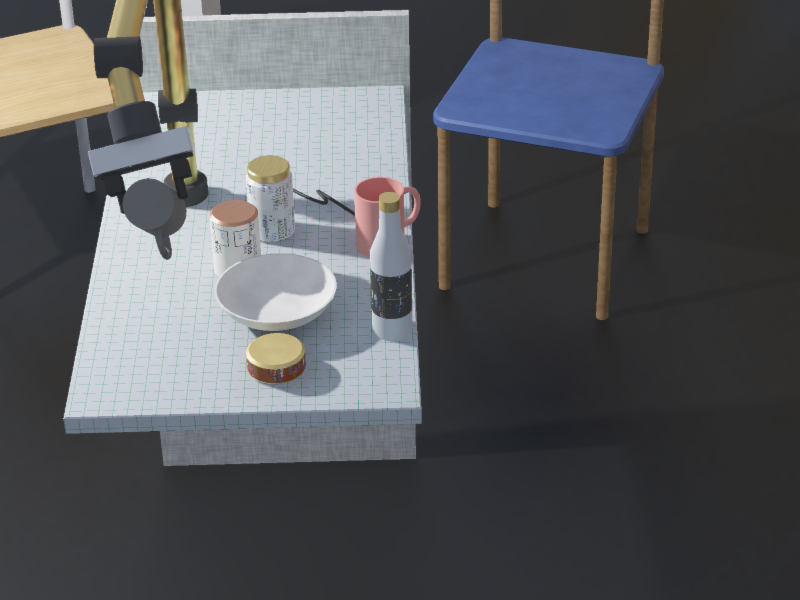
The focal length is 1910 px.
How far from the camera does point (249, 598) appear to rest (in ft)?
11.892

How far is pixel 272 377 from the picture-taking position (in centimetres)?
271.8

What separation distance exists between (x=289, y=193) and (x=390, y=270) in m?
0.328

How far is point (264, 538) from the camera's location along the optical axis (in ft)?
12.344

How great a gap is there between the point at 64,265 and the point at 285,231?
166.5 centimetres

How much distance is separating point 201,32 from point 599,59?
4.295 feet

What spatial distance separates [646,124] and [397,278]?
1853 millimetres

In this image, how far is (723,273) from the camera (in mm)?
4492

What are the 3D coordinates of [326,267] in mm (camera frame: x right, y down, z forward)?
(-112, -49, 2891)

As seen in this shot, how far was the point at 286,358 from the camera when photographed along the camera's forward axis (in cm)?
272.2

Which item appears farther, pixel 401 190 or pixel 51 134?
pixel 51 134

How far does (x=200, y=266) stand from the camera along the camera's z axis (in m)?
2.981

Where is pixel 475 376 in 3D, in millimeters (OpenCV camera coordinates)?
(166, 168, 4181)

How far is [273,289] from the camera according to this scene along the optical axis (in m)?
2.915

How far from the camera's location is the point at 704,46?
5.430 metres

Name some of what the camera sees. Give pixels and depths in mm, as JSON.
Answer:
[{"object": "mug", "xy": [155, 211], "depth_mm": 2483}, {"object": "can", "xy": [276, 358], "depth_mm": 2722}]

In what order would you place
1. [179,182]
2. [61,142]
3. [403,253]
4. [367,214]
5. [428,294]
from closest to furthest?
1. [179,182]
2. [403,253]
3. [367,214]
4. [428,294]
5. [61,142]

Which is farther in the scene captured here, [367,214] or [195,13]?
[195,13]
